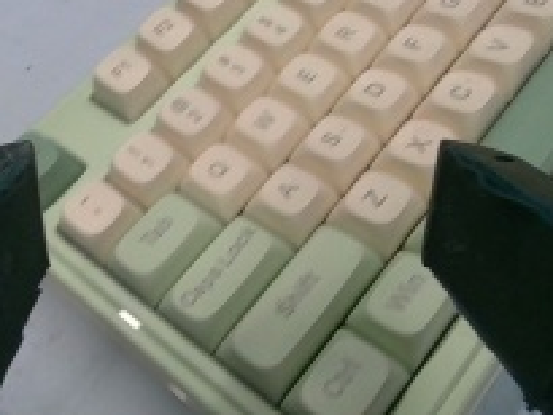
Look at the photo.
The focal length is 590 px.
Tell me if the surface at (217, 52) is beyond 37 centimeters from the camera. Return JSON.
Answer: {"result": false}
Camera-to-surface at (435, 330) range? I need it in cm. Return JSON.
Answer: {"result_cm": 12.8}
Can you tell how far the surface at (163, 233) is from the camera? I need it in cm. Return JSON.
Answer: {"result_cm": 14.3}
